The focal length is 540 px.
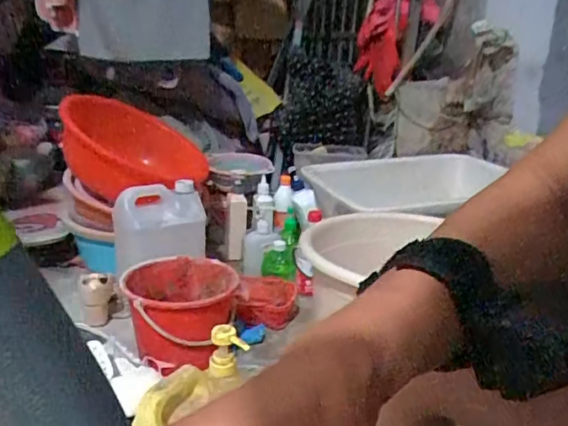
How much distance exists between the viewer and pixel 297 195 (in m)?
1.320

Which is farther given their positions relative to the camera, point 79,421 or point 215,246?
point 215,246

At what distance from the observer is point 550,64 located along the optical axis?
1.811m

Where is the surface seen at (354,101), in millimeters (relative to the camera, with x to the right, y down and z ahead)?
(238, -377, 1835)

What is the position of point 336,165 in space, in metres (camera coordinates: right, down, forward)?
(0.153, -0.139, 1.582)

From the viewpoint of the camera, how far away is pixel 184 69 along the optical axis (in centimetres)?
137.0

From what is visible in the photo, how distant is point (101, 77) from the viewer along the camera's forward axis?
1.745 metres

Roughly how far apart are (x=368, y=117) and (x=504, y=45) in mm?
464

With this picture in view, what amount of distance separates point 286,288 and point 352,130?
758 mm

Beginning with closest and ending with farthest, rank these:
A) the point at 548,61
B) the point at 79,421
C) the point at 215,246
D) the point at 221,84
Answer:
1. the point at 79,421
2. the point at 215,246
3. the point at 221,84
4. the point at 548,61

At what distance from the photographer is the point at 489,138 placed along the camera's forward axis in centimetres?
171.1

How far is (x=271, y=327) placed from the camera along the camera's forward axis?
1110mm

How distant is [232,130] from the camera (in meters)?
1.816

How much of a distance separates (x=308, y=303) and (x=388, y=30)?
1.048 m

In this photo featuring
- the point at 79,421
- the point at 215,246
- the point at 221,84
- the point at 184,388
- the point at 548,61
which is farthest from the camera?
the point at 548,61

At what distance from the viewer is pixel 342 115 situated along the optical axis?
5.927 feet

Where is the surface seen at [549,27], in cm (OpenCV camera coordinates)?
(86.9, -60.7, 177.6)

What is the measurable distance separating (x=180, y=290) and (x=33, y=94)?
3.128 ft

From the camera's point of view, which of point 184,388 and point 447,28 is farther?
point 447,28

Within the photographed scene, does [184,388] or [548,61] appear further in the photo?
[548,61]

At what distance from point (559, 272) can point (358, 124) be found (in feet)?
5.018

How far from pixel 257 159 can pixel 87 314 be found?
0.635m

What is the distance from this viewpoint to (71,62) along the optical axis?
1.614 m
